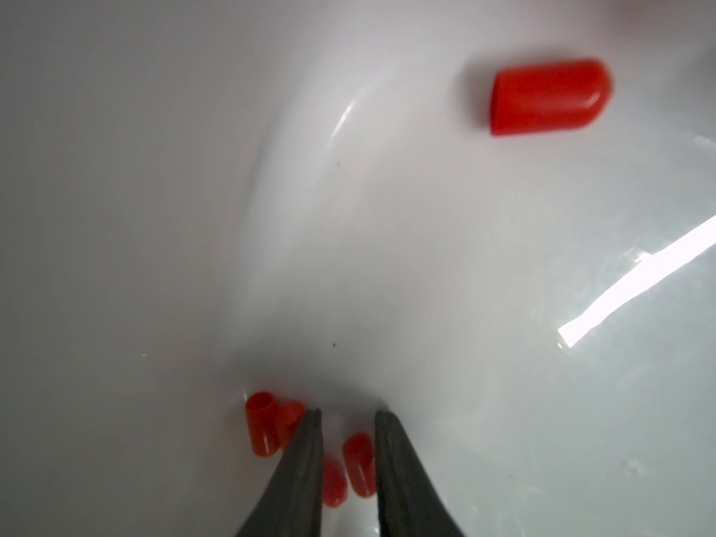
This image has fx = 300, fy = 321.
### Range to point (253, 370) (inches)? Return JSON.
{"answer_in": 4}

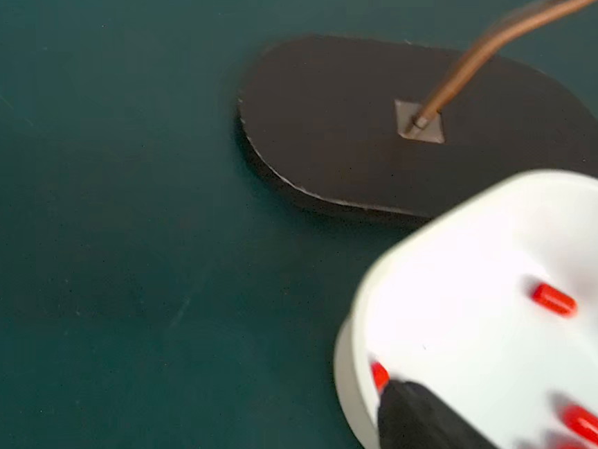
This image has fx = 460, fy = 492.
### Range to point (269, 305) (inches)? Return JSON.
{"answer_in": 10}

